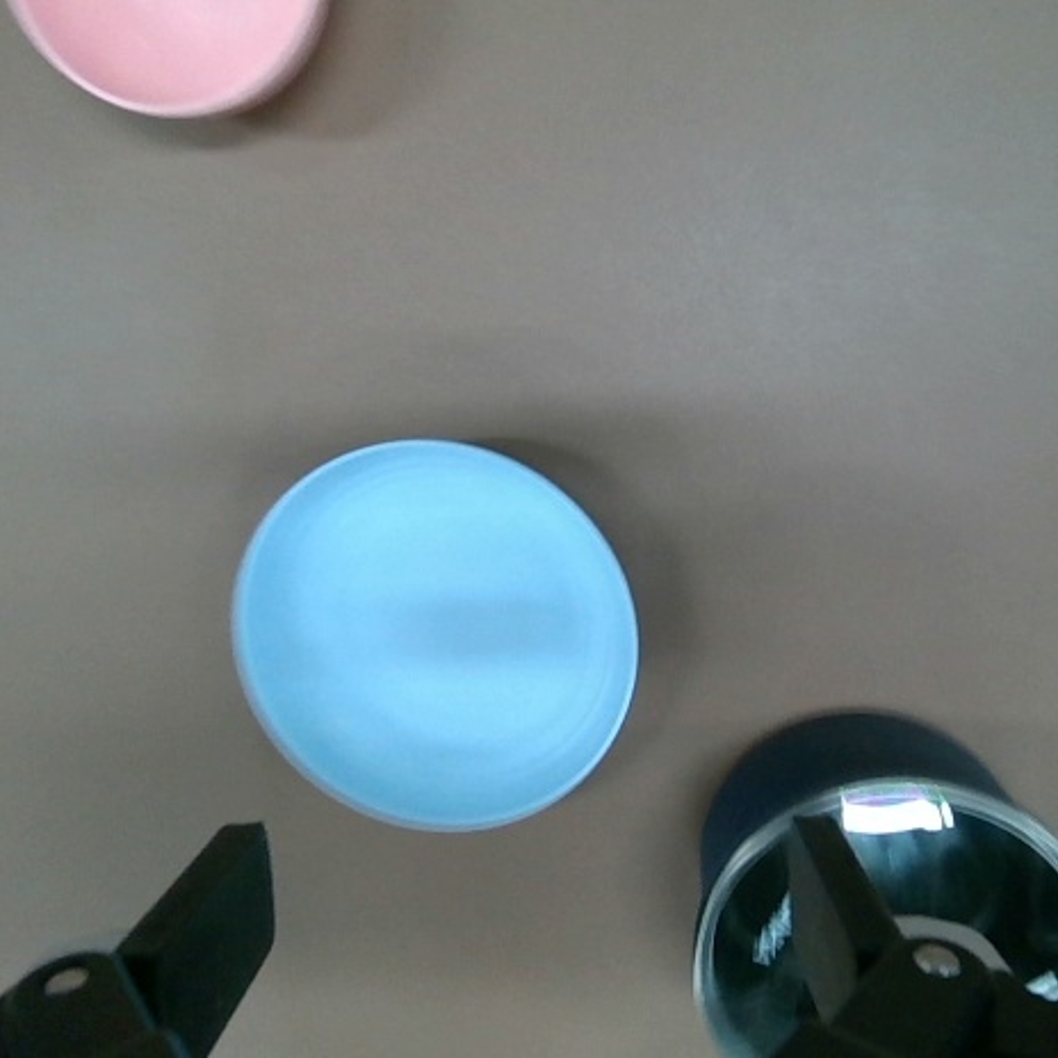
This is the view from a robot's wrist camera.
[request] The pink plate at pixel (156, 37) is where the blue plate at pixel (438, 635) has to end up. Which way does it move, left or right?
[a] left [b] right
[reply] a
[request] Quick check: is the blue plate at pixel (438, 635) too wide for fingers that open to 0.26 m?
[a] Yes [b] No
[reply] b
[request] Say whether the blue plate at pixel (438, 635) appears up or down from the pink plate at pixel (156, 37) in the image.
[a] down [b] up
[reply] a
